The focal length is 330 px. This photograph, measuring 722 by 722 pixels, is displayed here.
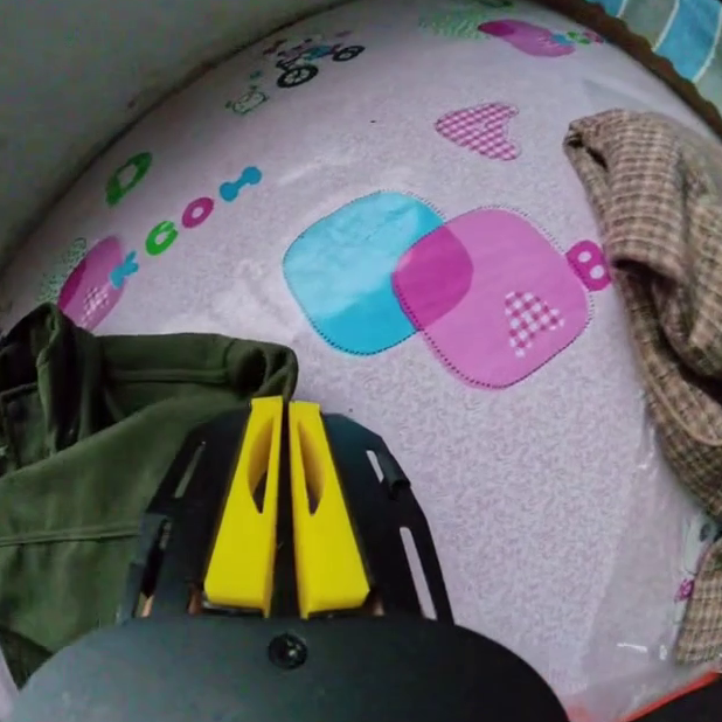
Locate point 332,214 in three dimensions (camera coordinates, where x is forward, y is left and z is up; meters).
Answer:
(0.245, 0.019, 0.115)

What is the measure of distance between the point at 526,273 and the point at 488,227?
43mm

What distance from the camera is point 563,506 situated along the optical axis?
0.169 m

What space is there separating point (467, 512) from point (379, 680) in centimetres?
15.7

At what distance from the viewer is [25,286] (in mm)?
304

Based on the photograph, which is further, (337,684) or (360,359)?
(360,359)

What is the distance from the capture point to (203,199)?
0.274 metres

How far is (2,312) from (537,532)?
700 millimetres

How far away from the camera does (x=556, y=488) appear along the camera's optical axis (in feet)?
0.566

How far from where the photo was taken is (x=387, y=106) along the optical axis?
274 millimetres

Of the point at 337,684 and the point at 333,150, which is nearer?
the point at 337,684

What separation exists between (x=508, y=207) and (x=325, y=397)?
198mm

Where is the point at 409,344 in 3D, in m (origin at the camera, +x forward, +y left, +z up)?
(0.209, -0.031, 0.011)

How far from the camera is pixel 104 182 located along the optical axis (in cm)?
32.4

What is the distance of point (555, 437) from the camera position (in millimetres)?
181

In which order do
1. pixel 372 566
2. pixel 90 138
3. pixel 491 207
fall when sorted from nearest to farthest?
pixel 372 566
pixel 491 207
pixel 90 138

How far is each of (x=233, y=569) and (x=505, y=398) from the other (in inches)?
7.10

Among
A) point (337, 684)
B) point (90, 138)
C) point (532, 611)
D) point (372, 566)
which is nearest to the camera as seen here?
point (337, 684)

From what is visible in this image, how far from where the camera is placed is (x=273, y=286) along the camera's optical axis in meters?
0.234

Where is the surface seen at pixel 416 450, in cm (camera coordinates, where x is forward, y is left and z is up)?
(19.1, -3.4, -5.2)

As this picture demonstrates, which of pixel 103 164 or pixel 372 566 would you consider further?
pixel 103 164

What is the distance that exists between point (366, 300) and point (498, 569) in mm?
189

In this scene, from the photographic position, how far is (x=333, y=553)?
62 millimetres
